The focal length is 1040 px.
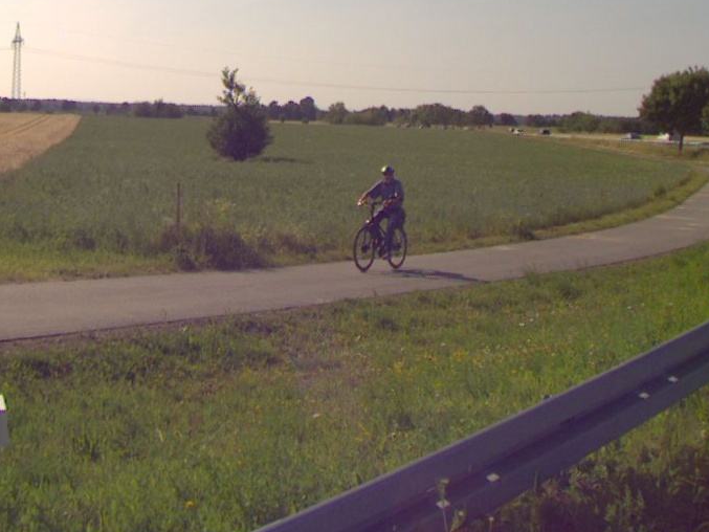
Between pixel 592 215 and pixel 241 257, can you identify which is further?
pixel 592 215

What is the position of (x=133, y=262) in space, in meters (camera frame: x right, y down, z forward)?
(-3.24, -0.01, 15.32)

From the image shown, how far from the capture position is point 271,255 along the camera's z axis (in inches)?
697

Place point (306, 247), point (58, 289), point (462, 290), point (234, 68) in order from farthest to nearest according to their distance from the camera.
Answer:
point (234, 68)
point (306, 247)
point (462, 290)
point (58, 289)

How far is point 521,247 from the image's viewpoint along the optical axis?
24.3 metres

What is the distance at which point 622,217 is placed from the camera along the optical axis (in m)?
36.8

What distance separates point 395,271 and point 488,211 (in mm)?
11680

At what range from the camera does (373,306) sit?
12527 millimetres

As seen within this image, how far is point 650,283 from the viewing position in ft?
57.4

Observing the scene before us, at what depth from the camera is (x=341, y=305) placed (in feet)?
40.6

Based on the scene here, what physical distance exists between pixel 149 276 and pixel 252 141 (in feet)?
200

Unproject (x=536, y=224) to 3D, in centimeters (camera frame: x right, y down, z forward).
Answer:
(495, -120, 3118)

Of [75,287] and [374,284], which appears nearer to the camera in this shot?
[75,287]

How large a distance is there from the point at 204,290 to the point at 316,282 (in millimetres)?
2324

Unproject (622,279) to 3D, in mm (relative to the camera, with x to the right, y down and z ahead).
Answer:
(4184, 133, 18280)

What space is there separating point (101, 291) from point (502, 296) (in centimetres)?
566

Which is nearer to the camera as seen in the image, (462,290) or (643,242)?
(462,290)

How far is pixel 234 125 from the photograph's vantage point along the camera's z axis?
74.4 meters

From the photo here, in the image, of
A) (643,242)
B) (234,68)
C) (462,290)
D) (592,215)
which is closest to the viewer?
(462,290)

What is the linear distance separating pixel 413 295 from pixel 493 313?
3.20ft

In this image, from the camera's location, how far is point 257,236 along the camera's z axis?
1859 centimetres

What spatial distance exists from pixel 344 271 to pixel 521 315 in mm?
3708

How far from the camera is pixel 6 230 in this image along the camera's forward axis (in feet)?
57.0
